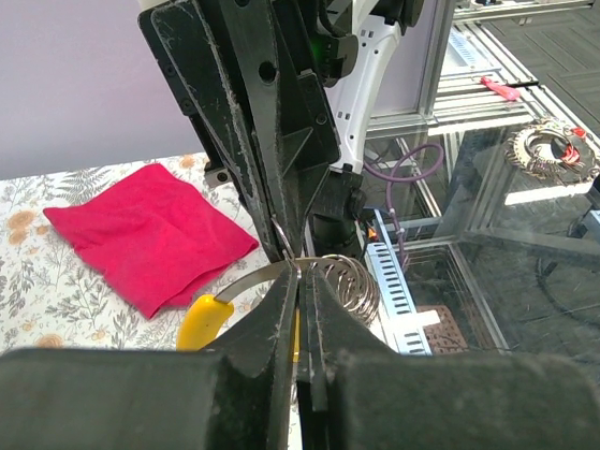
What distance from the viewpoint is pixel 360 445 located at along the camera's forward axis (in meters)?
0.029

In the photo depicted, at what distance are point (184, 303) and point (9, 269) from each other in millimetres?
309

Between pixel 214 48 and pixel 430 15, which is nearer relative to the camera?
pixel 214 48

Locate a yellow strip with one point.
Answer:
(296, 338)

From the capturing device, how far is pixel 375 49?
51.1cm

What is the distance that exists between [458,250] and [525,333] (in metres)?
0.150

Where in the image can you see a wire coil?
(348, 284)

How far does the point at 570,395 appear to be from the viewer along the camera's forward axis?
3.1 centimetres

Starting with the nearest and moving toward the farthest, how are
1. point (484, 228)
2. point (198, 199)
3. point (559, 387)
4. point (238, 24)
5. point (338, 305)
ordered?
point (559, 387), point (338, 305), point (238, 24), point (484, 228), point (198, 199)

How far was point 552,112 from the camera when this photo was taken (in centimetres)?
85.4

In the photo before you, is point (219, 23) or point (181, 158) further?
point (181, 158)

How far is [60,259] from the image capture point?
66.3cm

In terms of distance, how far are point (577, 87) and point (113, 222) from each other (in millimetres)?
2764

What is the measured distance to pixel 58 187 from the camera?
30.60 inches

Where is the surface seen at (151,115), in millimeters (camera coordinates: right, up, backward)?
(-285, 211, -804)

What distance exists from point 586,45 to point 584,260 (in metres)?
2.939

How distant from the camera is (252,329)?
0.291 ft

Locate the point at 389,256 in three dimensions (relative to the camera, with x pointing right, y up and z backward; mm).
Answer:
(135, -47, -630)

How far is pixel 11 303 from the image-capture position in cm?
61.3
